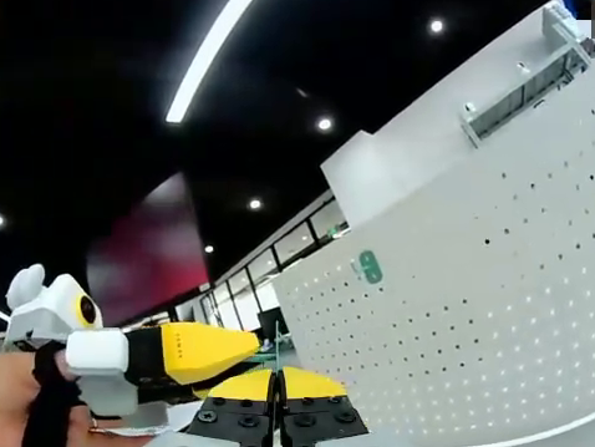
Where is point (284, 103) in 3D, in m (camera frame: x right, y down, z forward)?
(-0.117, -1.262, 2.572)

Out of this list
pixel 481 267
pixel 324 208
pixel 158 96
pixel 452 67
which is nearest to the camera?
pixel 481 267

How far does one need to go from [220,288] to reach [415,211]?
5953 millimetres

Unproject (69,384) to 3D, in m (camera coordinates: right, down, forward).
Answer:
(-0.113, 0.078, 0.075)

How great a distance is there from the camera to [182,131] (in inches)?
92.58

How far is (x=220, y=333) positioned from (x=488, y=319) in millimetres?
279

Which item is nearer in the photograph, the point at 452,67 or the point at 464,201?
the point at 464,201

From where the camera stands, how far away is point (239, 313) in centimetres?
529.2

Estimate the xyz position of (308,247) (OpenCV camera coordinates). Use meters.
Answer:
(0.177, 0.393, 4.377)

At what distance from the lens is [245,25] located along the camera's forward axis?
1652mm

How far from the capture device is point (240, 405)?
67 mm

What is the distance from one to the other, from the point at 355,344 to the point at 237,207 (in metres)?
3.73

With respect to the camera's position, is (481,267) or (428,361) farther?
(428,361)

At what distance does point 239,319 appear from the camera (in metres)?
5.29

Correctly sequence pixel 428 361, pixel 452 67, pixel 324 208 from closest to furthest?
1. pixel 428 361
2. pixel 452 67
3. pixel 324 208

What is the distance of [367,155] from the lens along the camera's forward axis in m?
2.85

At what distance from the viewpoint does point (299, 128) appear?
2964 millimetres

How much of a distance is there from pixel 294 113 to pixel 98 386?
2958 millimetres

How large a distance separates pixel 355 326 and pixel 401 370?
0.315ft

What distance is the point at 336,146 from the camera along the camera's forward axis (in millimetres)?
3250

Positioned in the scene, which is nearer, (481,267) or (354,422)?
(354,422)

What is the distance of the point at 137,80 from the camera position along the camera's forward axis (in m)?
1.63

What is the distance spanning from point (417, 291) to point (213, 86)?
7.898 ft
